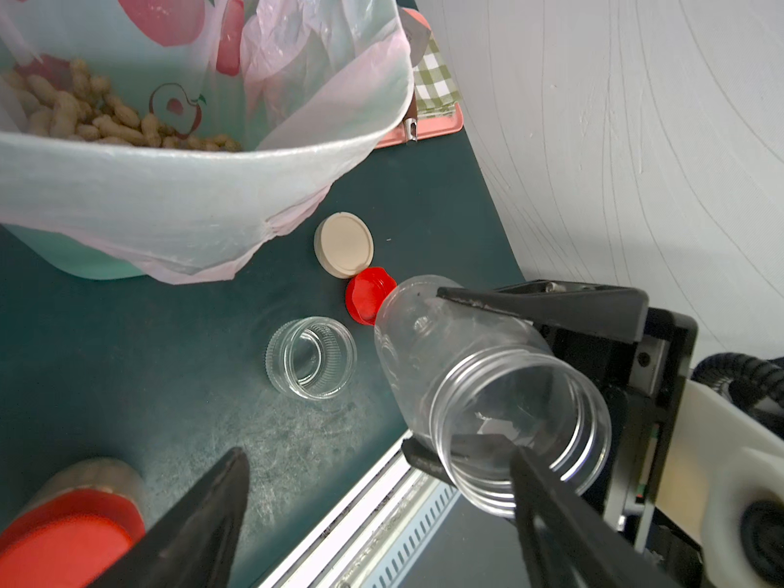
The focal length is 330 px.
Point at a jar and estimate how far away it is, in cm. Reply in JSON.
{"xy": [477, 376], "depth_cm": 12.0}
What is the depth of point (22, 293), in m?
0.258
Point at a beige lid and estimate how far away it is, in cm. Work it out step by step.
Pixel: (342, 235)
Opposite edges: (329, 216), (357, 273)
Span in pixels = sqrt((357 - 329)**2 + (273 - 216)**2) = 64 px
Real span ~ 7.7 cm
Distance = focal length * real span / span in pixels = 330 * 7.7 / 64 = 39.7 cm
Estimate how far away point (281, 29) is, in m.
0.220
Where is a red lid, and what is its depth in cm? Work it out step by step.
Pixel: (372, 284)
Opposite edges: (352, 318), (382, 268)
Span in pixels = sqrt((382 - 352)**2 + (318 - 268)**2) = 58 px
Real span ~ 7.6 cm
Distance = focal length * real span / span in pixels = 330 * 7.6 / 58 = 43.2 cm
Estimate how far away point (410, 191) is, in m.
0.536
